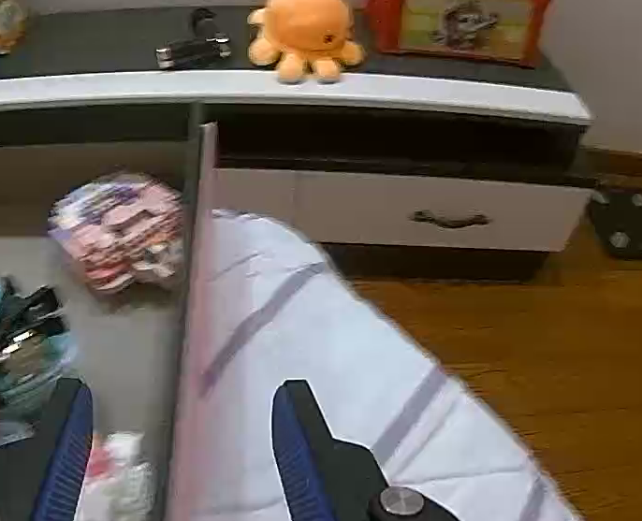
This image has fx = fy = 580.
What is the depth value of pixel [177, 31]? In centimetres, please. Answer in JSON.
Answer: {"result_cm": 101.2}
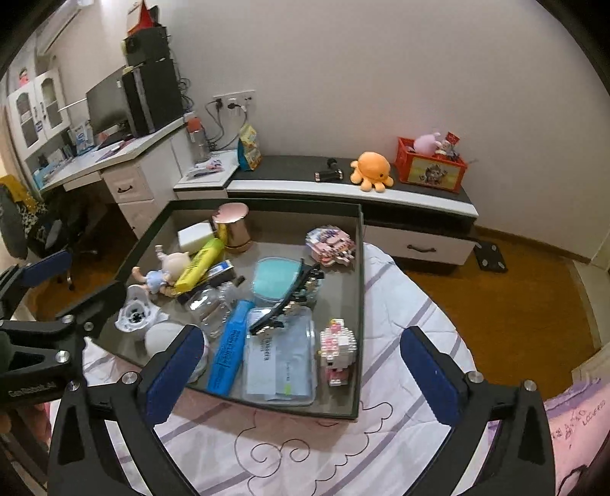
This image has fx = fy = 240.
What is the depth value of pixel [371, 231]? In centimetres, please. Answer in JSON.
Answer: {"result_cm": 101.3}
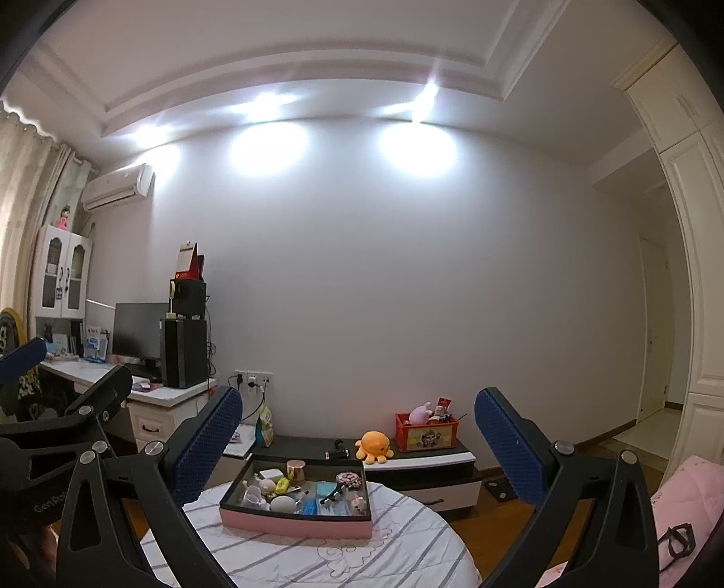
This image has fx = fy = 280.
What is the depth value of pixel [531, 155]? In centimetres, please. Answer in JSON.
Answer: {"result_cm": 172.7}
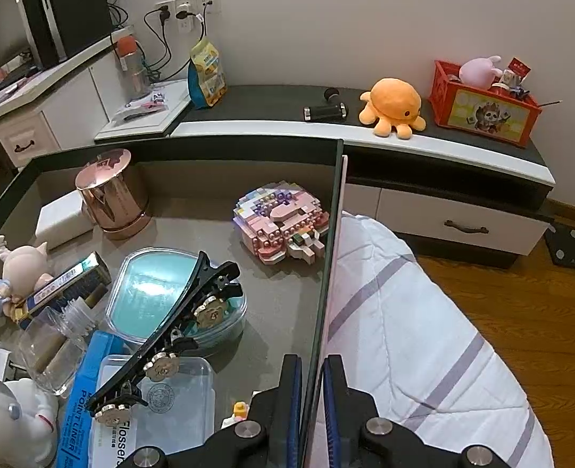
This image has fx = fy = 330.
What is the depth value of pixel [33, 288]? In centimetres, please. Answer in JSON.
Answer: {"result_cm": 17.4}
